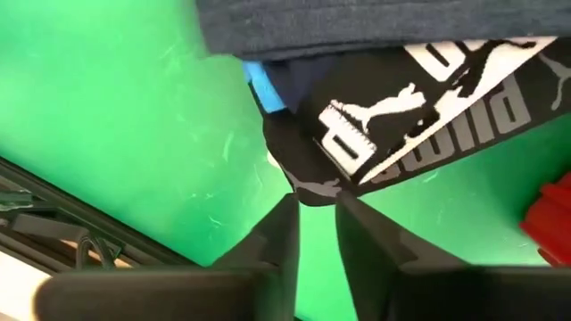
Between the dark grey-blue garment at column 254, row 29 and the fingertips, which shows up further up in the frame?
The dark grey-blue garment at column 254, row 29.
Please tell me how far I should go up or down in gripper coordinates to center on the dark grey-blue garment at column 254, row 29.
6.5 centimetres up.
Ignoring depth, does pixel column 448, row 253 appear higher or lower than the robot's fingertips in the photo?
Lower.
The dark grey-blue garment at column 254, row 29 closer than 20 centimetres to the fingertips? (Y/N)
Y.
